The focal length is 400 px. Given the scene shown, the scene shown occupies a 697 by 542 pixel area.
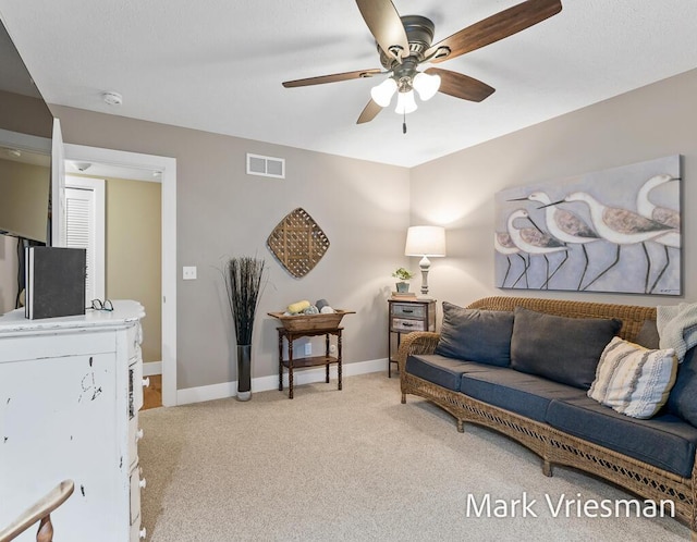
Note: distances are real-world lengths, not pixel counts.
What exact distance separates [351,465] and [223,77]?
2.57 meters

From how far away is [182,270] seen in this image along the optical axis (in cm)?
348

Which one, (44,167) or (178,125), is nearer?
(44,167)

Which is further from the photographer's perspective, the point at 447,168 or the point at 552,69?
the point at 447,168

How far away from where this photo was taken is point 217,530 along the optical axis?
1.81 metres

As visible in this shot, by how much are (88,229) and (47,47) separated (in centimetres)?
239

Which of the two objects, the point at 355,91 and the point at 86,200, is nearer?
the point at 355,91

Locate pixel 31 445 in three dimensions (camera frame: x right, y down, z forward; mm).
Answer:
(-1088, 599, 1366)

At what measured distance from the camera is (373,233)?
4562mm

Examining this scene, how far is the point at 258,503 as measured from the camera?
2018 millimetres

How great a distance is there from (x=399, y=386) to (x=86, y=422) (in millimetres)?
2971

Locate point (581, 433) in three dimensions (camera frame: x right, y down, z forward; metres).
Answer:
(1.23, 0.86, 2.12)

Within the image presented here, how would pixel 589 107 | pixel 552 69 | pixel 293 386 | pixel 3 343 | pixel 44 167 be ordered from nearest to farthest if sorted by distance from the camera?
1. pixel 3 343
2. pixel 44 167
3. pixel 552 69
4. pixel 589 107
5. pixel 293 386

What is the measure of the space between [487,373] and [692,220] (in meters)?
1.59

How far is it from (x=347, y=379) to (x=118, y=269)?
110 inches

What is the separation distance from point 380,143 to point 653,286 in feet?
8.23

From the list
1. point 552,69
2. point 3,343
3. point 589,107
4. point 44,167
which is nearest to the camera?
point 3,343

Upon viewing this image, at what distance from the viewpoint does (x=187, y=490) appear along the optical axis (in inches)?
84.1

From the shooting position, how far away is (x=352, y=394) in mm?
3738

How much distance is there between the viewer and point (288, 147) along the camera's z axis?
3.99 m

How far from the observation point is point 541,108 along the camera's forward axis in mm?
3047

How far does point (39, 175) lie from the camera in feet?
6.12

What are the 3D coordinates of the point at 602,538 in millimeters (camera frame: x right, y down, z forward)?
(1125, 1182, 1763)
